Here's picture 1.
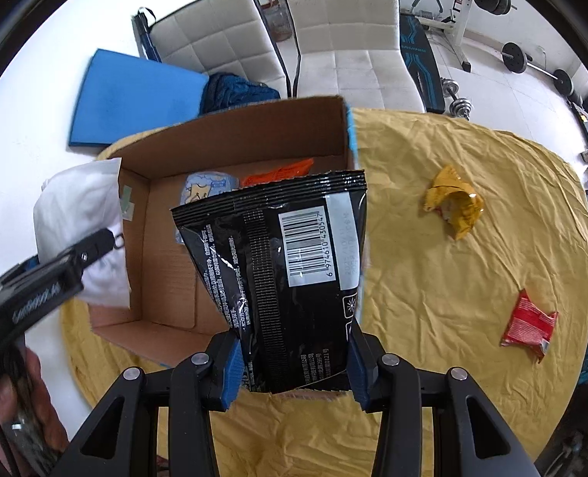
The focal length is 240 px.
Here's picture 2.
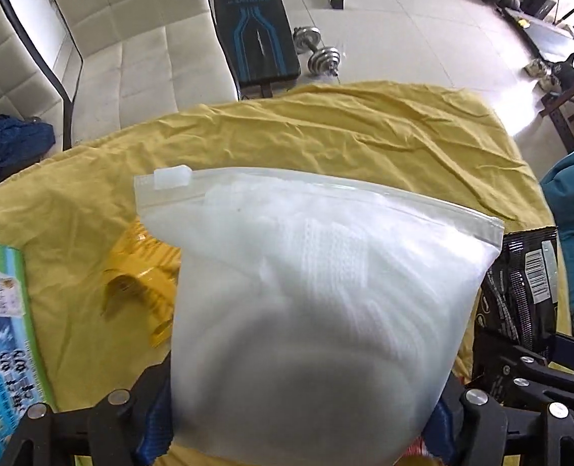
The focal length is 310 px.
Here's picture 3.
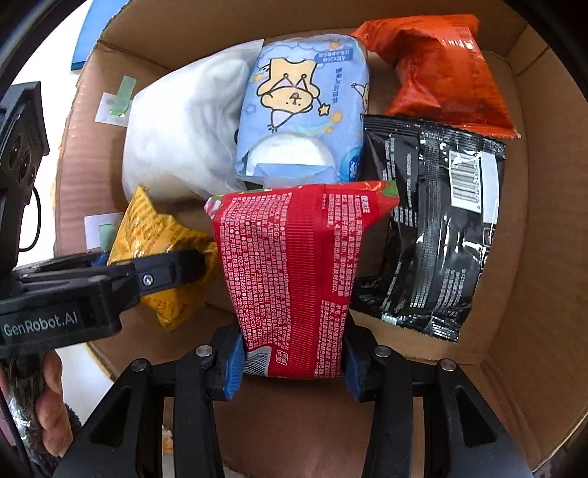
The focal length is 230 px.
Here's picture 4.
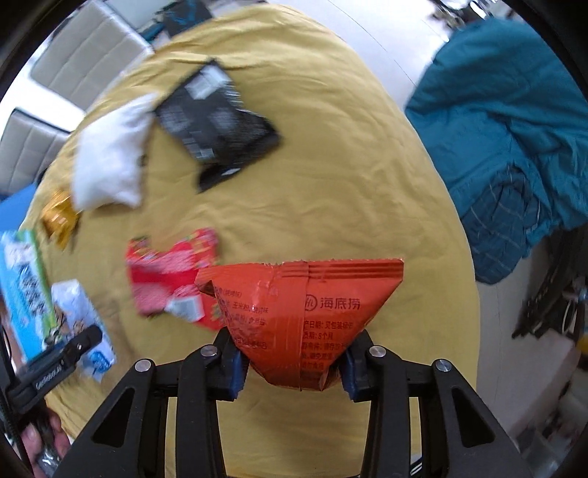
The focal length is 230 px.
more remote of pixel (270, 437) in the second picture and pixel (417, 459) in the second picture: Pixel (417, 459) in the second picture
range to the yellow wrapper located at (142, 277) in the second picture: 191 millimeters
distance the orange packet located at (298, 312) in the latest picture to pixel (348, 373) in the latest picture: 30 millimeters
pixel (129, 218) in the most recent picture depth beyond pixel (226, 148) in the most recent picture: 26 millimeters
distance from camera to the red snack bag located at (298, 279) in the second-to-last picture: 79 millimeters
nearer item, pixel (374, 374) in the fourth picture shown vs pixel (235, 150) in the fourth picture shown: Pixel (374, 374) in the fourth picture shown
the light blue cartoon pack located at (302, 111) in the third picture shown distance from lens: 102 millimeters
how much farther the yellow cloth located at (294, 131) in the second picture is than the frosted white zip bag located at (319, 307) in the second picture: 192 millimeters
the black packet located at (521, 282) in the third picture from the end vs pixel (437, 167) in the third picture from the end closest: The black packet located at (521, 282) in the third picture from the end
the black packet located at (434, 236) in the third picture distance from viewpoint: 90 millimeters
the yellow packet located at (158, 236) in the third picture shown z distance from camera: 112 millimeters
